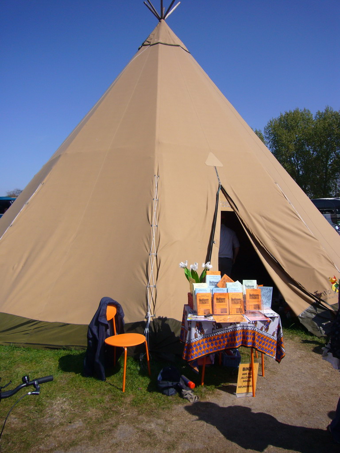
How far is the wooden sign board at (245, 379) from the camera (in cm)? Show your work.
Endpoints: (247, 363), (243, 396)
Real size ≈ 36.8 cm
Apparent size = √((247 - 243)² + (396 - 363)²) = 33 px
Focal length ≈ 350 px
Depth = focal length · real size / apparent size = 350 · 36.8 / 33 = 390.3 cm
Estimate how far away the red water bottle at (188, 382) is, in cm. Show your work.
Endpoints: (180, 377), (194, 387)
Real size ≈ 19.7 cm
Apparent size = √((194 - 180)² + (387 - 377)²) = 17 px
Depth = focal length · real size / apparent size = 350 · 19.7 / 17 = 405.6 cm
